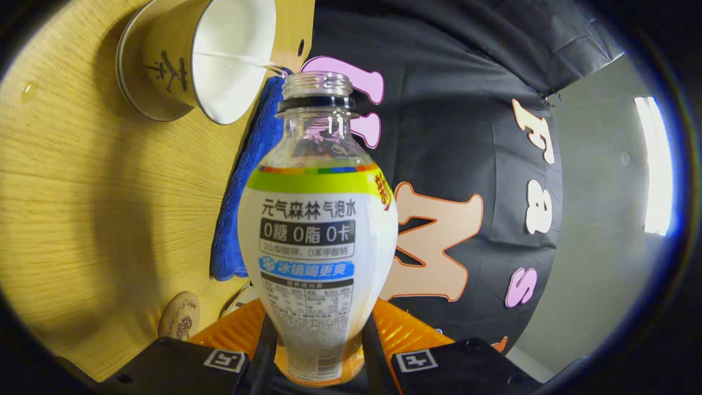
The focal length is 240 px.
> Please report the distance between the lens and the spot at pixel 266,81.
12.5 inches
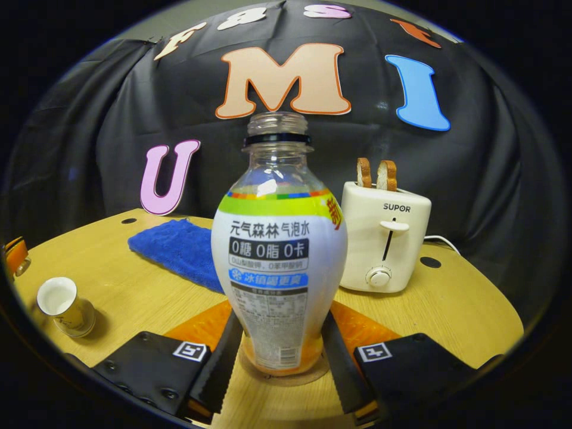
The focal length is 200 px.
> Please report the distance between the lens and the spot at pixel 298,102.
16.8 inches
